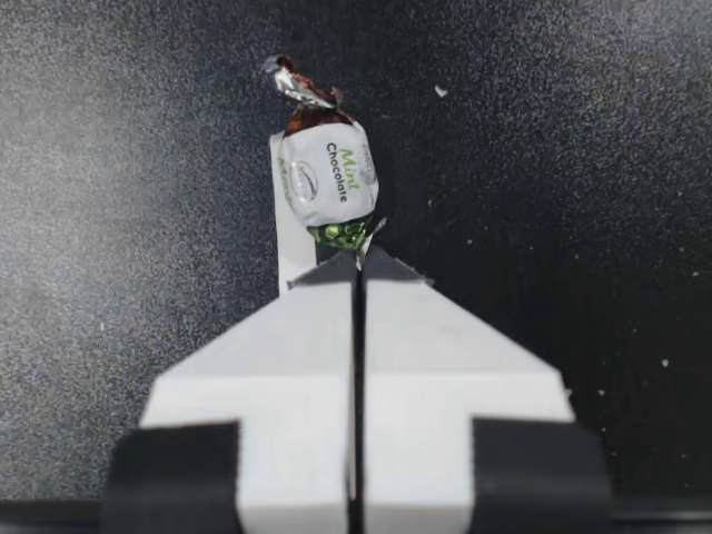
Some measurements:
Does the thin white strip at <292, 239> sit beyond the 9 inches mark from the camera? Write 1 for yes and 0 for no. 0
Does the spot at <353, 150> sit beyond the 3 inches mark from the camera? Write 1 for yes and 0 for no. 1
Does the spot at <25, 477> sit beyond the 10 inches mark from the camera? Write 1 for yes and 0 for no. 0
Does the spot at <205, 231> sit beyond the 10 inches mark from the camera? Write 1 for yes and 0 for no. 0
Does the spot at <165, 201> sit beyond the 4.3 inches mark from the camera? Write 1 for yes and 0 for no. 1
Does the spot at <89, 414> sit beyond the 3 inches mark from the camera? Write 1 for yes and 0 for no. 1
